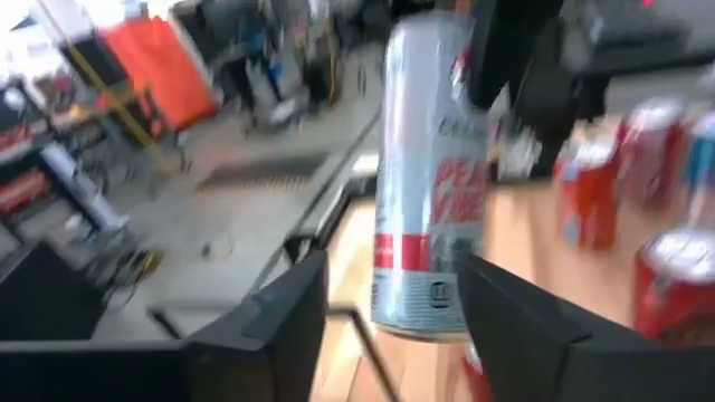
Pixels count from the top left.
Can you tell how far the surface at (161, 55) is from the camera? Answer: 4.79 m
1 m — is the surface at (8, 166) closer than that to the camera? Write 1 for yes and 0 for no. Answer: 0
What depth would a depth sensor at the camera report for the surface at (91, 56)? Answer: 3.97 m
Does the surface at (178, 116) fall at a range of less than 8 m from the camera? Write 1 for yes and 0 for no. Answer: 1
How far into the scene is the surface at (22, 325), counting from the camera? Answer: 1.73 m
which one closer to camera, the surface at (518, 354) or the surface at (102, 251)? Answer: The surface at (518, 354)
